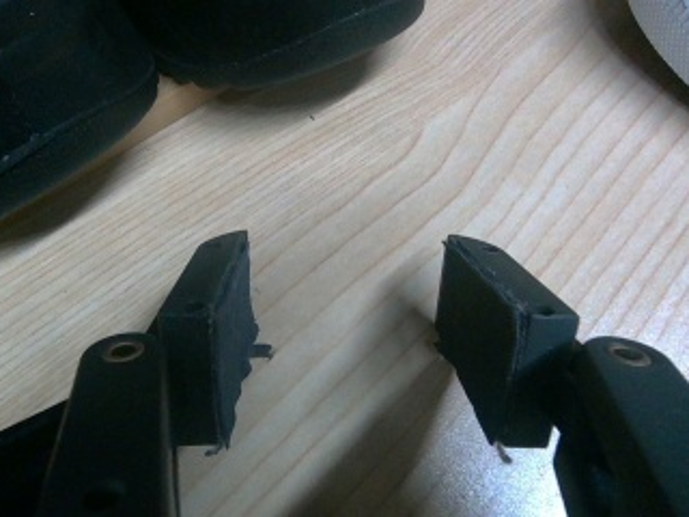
Can you estimate how far the point at (x=470, y=490) is from the point at (x=72, y=87)? Use meters. -> It's about 0.112 metres.
How far off is the point at (x=72, y=87) from whoever took this picture? Use meters. -> I'd say 0.088 metres.
Work out which of the point at (x=552, y=382) and the point at (x=519, y=162) is closer to the camera. -> the point at (x=552, y=382)
How far away does the point at (x=470, y=490) sit from the point where this was shot? Use meters. -> It's roughly 0.094 metres from the lens.
Does the point at (x=199, y=462) or the point at (x=685, y=291) sit farther from the camera? -> It's the point at (x=685, y=291).
